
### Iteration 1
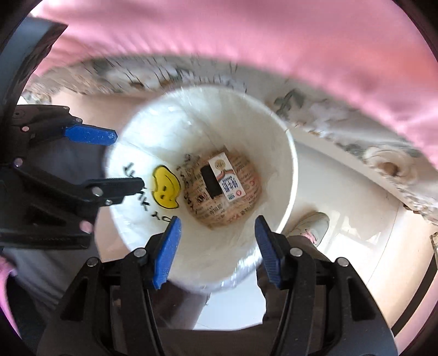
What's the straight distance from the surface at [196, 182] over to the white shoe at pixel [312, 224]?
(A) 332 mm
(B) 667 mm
(A) 332 mm

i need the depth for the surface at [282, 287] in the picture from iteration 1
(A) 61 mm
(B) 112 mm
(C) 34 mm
(A) 61 mm

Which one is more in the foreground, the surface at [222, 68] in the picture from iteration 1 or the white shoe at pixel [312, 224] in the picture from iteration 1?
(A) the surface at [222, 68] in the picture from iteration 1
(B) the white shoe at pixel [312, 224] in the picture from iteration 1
(A) the surface at [222, 68] in the picture from iteration 1


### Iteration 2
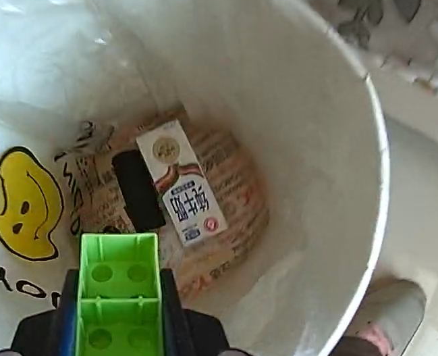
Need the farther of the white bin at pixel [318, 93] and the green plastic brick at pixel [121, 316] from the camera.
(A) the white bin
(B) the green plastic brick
(A) the white bin

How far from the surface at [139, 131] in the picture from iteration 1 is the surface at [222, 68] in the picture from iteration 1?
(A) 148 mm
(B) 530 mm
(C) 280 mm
(A) 148 mm

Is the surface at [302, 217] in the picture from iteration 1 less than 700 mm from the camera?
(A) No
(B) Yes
(B) Yes

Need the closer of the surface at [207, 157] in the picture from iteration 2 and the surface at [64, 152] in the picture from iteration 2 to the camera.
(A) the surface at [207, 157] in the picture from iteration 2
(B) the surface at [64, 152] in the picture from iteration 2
(B) the surface at [64, 152] in the picture from iteration 2

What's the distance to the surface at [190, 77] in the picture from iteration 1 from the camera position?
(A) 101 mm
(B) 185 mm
(B) 185 mm

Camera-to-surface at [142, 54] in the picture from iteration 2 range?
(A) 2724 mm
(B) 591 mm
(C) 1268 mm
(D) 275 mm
(D) 275 mm

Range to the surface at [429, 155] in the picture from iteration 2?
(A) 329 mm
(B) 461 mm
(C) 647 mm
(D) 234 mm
(B) 461 mm

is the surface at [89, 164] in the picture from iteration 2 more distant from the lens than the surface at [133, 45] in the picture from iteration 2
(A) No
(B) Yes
(B) Yes

